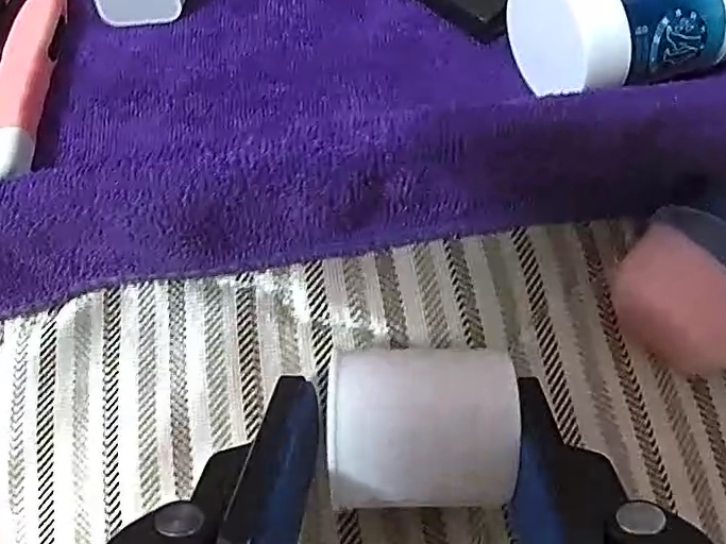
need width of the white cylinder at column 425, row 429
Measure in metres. around 0.031 m
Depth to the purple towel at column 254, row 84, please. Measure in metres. around 0.167 m
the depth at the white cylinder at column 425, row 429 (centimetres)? around 10.1 cm
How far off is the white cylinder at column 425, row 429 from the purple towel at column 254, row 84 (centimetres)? around 10.6 cm
